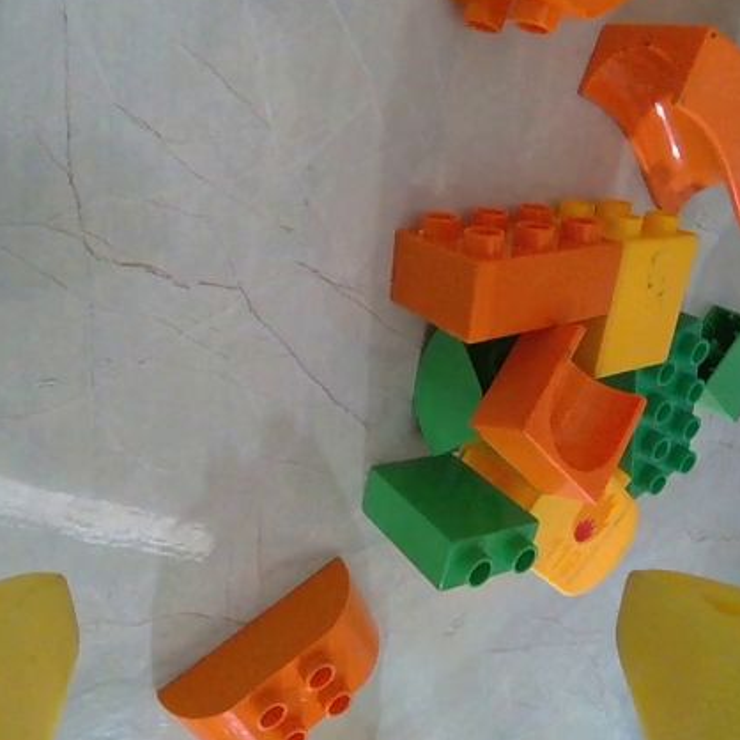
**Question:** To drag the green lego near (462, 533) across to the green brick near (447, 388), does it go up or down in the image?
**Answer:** Up

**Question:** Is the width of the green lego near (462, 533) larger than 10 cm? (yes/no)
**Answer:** No

